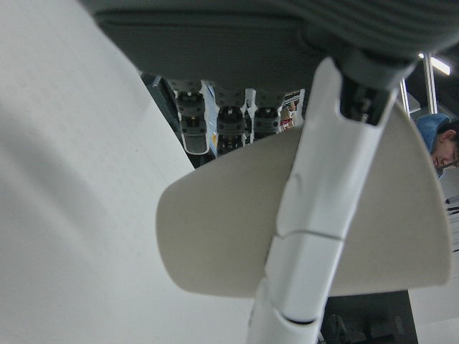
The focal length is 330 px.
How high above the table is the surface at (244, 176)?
It's 185 mm up.

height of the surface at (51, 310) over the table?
Its height is 0 mm.

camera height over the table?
It's 210 mm up.

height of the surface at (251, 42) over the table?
Its height is 205 mm.

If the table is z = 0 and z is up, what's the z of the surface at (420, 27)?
It's 233 mm up.

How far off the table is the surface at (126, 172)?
Its height is 0 mm.

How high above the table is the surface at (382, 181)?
Its height is 225 mm.

